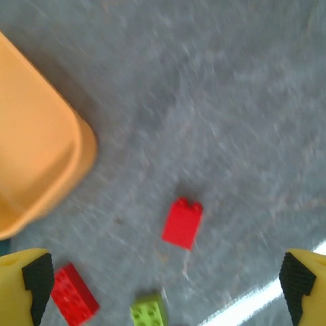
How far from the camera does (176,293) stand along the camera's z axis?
0.957ft

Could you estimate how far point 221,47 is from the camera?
0.286m

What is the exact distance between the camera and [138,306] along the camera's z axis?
0.281 meters

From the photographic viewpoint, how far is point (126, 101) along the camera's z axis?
0.306 metres

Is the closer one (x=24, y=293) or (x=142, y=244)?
(x=24, y=293)

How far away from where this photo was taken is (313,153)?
26.5 centimetres

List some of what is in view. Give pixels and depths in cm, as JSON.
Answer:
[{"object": "lone red brick", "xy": [182, 223], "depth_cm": 26.1}, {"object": "orange tray", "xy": [6, 149], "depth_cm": 33.2}]

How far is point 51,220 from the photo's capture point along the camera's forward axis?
324 mm

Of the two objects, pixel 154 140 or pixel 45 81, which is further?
pixel 154 140

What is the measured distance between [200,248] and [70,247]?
154mm

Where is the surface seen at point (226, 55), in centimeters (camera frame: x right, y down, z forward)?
(6.9, -11.6, 28.4)

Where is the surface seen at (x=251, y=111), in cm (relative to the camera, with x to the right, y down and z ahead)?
(9.3, -5.5, 27.8)

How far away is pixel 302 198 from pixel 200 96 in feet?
0.494

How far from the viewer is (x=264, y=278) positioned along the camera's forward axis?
0.897 feet

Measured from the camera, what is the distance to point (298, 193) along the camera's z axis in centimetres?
26.8

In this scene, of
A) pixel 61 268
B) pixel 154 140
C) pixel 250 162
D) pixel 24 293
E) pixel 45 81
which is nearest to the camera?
pixel 24 293

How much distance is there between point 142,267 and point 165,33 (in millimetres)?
266

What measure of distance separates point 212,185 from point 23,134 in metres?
0.237
